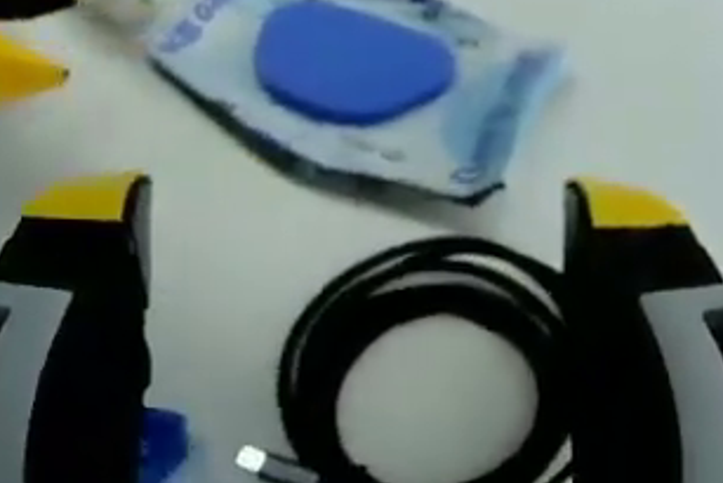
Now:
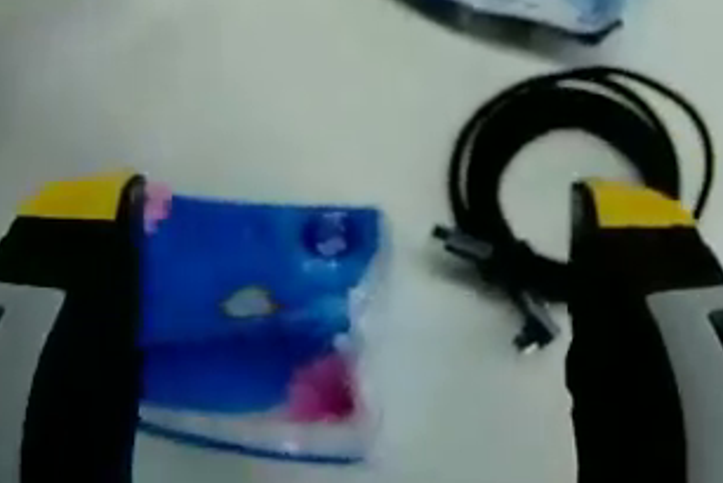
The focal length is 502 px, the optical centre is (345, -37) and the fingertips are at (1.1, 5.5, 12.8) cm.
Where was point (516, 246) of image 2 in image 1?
[353, 471]
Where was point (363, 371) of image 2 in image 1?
out of view
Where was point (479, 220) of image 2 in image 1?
[308, 436]
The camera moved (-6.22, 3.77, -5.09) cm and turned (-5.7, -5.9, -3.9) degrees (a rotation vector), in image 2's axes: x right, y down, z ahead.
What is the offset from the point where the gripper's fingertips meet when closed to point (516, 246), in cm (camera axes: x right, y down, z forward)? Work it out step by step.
Match in image 1: (353, 471)
Lens distortion: too large to triangulate
Estimated depth ~ 15.3 cm
Right of the camera ~ 6.2 cm
Down from the camera ~ 10.2 cm
From the fingertips = (right, down, depth) - fingertips = (6.2, 10.2, 15.3) - (1.1, 5.5, 12.8) = (5.1, 4.7, 2.5) cm
Is that point where the fingertips would close? no
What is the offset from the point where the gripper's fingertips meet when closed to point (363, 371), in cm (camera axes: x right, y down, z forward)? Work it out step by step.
Match in image 1: out of view, so can't triangulate
Estimated depth ~ 13.5 cm
Right of the camera ~ 0.6 cm
Down from the camera ~ 14.6 cm
From the fingertips = (right, down, depth) - fingertips = (0.6, 14.6, 13.5) - (1.1, 5.5, 12.8) = (-0.5, 9.1, 0.7) cm
Is that point where the fingertips would close? no
